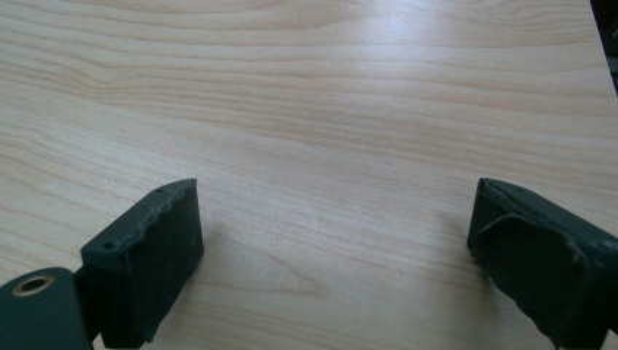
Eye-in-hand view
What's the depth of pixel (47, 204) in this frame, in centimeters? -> 14.2 cm
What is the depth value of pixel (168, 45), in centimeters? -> 18.0 cm
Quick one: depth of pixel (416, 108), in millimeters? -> 156 mm
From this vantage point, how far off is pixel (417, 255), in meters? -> 0.128 m
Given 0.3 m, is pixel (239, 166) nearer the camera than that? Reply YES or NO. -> YES
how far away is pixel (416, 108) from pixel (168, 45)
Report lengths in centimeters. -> 14.2 cm
